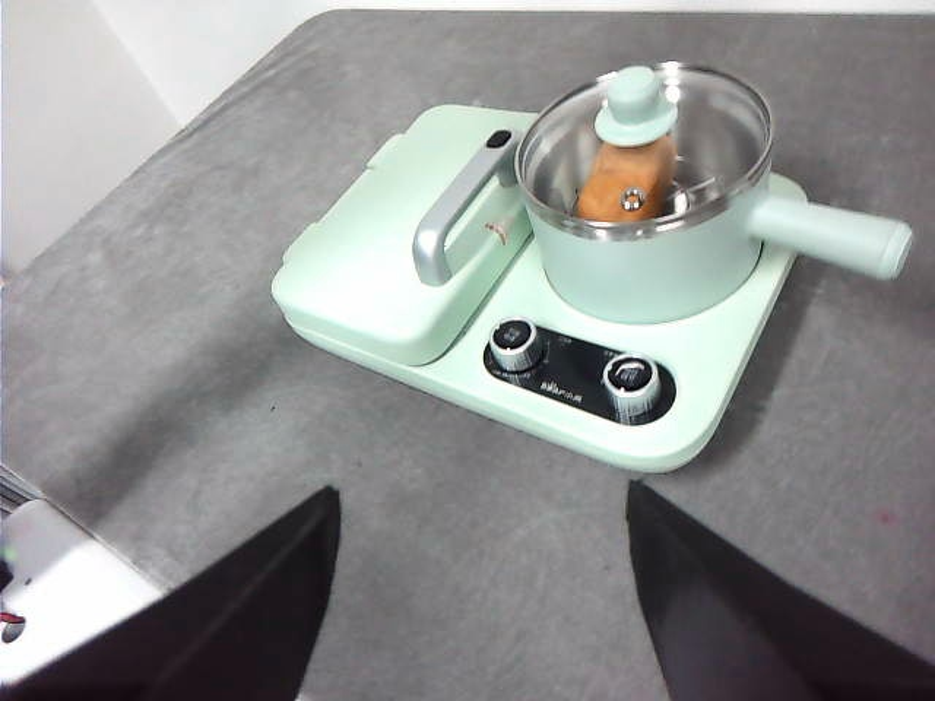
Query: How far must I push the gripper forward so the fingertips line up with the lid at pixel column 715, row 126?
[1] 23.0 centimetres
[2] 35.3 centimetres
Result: 2
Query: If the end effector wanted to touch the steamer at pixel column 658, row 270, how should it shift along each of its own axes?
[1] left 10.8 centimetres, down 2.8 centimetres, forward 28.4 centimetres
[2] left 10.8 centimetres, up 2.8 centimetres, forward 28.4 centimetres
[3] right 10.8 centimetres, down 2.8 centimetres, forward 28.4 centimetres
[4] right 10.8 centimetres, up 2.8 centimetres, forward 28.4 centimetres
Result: 3
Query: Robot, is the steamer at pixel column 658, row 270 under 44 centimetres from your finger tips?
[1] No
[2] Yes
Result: 2
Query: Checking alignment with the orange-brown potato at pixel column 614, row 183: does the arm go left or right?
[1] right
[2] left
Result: 1
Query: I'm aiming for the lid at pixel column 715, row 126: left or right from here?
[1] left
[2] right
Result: 2
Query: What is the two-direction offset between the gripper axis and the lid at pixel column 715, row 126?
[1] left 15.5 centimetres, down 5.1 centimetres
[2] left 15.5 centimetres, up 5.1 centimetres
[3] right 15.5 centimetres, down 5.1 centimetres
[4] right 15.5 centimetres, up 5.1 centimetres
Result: 4
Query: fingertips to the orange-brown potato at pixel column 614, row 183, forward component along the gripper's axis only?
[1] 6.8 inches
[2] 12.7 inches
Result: 2
